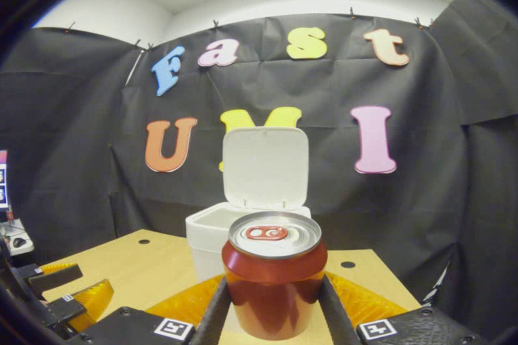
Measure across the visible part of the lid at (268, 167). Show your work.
Actual size ~ 19.0 cm
Edge pixels: (223, 167), (308, 167)
Size in pixels = 308 - 223 = 85 px
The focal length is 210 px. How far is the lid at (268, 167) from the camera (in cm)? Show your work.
Distance from the camera = focal length * actual size / size in pixels = 210 * 19.0 / 85 = 46.9 cm
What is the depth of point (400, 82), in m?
0.672
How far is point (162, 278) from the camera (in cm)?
51.8
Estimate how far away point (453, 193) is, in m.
0.636
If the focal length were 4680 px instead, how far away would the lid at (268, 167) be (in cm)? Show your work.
Distance from the camera = focal length * actual size / size in pixels = 4680 * 19.0 / 85 = 1046.1 cm
